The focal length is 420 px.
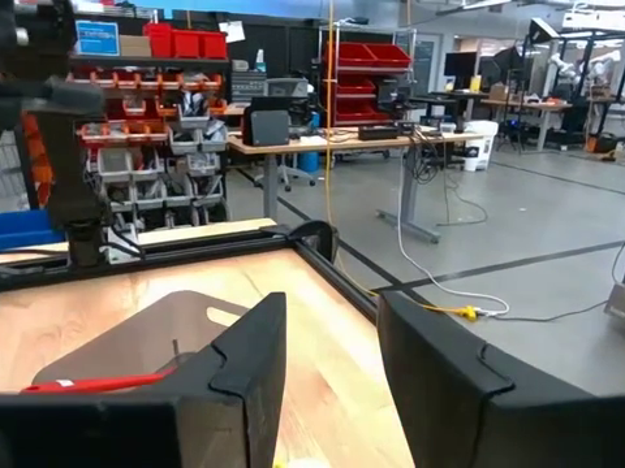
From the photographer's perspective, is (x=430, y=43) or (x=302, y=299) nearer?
(x=302, y=299)

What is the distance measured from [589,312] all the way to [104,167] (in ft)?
9.02

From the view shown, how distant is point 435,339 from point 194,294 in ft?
1.46

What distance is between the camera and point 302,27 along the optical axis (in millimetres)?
5306

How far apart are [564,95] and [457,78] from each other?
1.60 meters

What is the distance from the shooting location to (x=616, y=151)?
19.785 feet

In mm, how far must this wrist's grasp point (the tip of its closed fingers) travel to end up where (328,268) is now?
609

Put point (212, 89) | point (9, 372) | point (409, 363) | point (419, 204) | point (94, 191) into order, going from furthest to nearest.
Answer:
point (419, 204) → point (212, 89) → point (94, 191) → point (9, 372) → point (409, 363)

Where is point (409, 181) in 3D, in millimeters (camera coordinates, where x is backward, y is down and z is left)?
(-3310, -407, -742)

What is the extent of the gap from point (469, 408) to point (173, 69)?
243.3cm

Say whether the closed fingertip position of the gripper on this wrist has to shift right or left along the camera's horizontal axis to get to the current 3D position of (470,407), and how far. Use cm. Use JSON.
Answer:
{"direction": "right", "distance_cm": 1.9}

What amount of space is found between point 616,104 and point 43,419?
291.57 inches

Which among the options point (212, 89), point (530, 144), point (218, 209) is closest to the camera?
point (212, 89)

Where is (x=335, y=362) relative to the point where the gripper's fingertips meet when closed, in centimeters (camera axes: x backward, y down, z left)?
(-40.1, 13.5, -2.2)

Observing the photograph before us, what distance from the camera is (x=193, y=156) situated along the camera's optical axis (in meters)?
2.34

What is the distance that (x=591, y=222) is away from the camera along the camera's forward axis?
3.79 m

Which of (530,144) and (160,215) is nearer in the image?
(160,215)

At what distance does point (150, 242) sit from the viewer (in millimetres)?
793

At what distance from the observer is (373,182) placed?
4.97m

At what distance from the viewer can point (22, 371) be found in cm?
46.7

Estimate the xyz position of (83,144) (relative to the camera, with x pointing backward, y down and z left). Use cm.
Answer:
(-213.2, -46.5, 119.4)

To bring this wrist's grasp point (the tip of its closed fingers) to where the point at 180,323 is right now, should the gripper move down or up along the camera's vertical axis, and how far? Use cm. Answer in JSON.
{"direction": "down", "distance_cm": 8.6}

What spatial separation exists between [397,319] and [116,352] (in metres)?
0.41

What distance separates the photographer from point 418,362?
0.08 meters

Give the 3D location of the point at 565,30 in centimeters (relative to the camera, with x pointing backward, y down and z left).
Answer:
(-569.6, -267.2, -330.7)

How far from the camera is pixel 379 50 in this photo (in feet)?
17.85

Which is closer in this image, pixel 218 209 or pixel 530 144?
pixel 218 209
